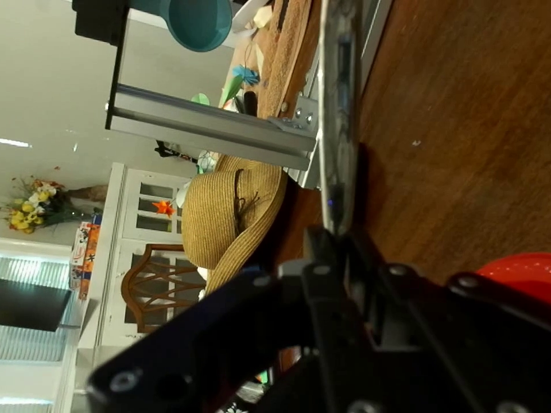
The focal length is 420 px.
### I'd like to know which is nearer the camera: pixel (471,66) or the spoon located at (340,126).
spoon located at (340,126)

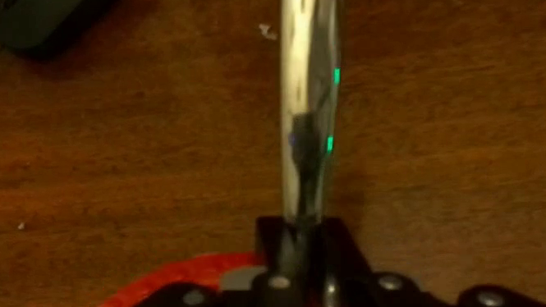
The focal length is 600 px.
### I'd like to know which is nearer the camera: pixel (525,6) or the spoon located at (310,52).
spoon located at (310,52)

